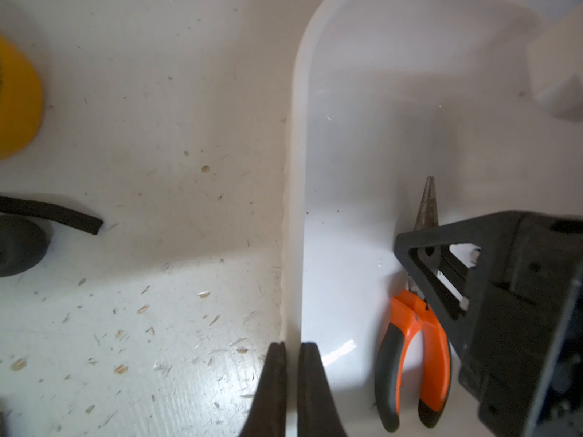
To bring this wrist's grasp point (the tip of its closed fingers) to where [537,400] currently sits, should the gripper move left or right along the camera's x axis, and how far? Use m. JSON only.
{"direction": "right", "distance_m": 0.083}

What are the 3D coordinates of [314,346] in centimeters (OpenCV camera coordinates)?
(0.8, 4.4, 8.9)

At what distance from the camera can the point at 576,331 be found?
80 millimetres

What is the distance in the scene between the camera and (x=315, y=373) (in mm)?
76

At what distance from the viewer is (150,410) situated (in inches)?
5.52

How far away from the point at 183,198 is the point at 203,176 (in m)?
0.016

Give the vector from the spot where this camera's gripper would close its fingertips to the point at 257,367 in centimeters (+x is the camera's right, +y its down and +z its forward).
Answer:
(-2.3, 3.8, 5.8)

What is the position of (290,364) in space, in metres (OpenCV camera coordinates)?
(0.000, 0.048, 0.085)

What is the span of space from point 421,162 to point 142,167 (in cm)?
17.2

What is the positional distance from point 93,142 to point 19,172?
1.35 inches

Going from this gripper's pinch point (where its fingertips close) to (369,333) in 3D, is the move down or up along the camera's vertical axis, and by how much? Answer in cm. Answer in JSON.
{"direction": "down", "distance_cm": 2.3}

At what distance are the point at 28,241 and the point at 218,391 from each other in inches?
4.77

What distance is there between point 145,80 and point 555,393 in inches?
8.49

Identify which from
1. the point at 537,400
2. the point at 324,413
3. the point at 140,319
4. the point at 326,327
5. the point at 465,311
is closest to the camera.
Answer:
the point at 324,413

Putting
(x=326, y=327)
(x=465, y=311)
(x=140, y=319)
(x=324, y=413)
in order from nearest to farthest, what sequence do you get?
(x=324, y=413), (x=465, y=311), (x=140, y=319), (x=326, y=327)

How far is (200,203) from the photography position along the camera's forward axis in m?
0.140

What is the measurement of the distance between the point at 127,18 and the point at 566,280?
21.3cm

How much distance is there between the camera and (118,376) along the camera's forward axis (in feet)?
0.443

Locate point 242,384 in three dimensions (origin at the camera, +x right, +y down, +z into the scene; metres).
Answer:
(-0.030, 0.096, 0.152)

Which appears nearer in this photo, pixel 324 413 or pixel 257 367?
pixel 324 413

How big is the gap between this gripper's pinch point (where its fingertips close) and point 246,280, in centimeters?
6.2

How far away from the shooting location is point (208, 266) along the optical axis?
0.143 m

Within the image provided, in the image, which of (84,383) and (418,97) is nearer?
(84,383)

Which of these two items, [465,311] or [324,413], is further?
[465,311]

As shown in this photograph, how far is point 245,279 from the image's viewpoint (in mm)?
149

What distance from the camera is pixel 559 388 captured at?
84 mm

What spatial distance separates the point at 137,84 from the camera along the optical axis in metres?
0.129
